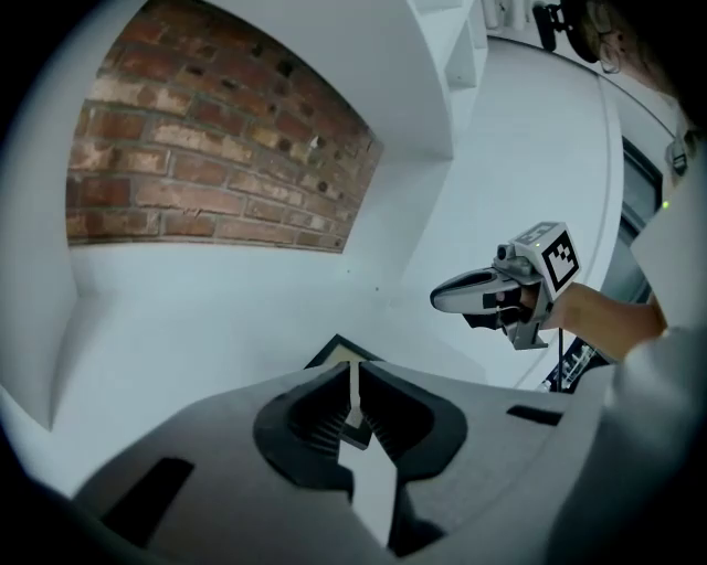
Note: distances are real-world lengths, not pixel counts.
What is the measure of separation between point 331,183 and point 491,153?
1.703ft

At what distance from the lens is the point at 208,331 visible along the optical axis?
0.625 ft

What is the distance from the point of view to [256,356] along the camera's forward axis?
19.9cm

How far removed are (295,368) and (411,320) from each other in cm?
40.6

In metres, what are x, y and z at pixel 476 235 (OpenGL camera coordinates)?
(0.341, 0.130, -0.401)

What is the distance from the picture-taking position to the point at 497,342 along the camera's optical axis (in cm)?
39.0

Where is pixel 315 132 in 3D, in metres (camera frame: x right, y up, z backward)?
(-0.113, 0.421, -0.373)

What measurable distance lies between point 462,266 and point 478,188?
9.30 inches

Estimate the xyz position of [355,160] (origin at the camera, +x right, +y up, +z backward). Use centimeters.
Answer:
(0.0, 45.1, -54.1)

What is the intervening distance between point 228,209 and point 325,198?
12.44 inches

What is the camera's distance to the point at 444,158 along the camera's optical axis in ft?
1.322

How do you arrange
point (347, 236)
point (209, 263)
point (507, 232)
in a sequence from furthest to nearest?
point (347, 236) → point (507, 232) → point (209, 263)

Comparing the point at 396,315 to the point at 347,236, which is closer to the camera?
the point at 396,315

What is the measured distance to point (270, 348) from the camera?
0.224 m

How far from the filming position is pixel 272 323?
0.269 metres

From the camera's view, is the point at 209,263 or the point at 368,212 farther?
the point at 368,212

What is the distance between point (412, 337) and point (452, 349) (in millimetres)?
148

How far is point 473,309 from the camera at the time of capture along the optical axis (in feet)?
0.595

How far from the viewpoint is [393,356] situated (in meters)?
0.324

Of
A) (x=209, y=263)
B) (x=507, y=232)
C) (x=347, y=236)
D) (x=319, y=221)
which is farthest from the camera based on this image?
(x=347, y=236)

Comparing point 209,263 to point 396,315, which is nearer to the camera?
point 209,263

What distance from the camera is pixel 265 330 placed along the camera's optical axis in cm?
24.9

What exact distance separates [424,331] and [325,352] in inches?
14.18
